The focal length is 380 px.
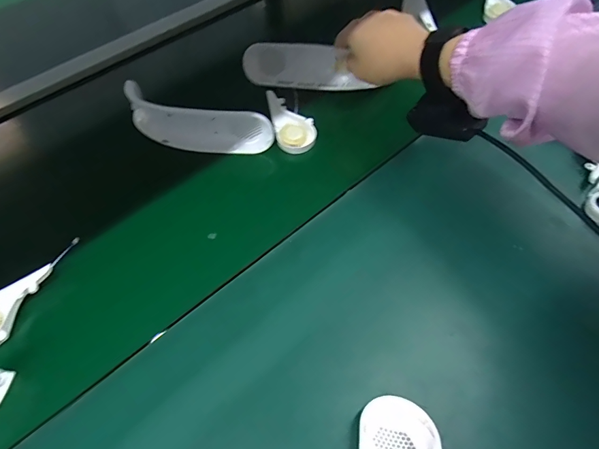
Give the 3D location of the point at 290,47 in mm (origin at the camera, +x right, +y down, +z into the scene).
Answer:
(-12, -228, 492)

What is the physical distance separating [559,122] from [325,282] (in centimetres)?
26.7

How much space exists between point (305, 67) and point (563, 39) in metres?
0.287

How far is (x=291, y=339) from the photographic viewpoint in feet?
1.494

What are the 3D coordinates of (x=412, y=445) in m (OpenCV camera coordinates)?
(0.075, 0.150, 0.267)

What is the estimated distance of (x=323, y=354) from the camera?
45.0 cm

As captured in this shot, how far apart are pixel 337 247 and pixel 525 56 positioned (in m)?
0.250

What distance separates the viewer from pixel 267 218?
0.478 metres

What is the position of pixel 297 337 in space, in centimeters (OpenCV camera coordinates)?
(-0.3, 13.4, 45.6)

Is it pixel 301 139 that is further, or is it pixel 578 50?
pixel 301 139

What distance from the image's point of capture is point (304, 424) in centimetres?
42.6

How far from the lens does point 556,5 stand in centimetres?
29.4

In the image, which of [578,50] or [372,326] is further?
[372,326]

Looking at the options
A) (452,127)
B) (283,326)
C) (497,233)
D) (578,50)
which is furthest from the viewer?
(283,326)

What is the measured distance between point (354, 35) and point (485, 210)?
0.237m

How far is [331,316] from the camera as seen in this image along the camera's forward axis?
45.7 centimetres

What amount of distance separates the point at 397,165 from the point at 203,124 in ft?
0.765

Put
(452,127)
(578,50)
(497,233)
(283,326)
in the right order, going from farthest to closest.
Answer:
1. (283,326)
2. (497,233)
3. (452,127)
4. (578,50)

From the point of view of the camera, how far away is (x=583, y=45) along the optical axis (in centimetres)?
28.9

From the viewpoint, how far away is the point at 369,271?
44.8 cm

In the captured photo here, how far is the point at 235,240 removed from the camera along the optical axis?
18.57 inches

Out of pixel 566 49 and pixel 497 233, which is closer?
pixel 566 49

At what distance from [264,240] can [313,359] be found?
15.3 centimetres
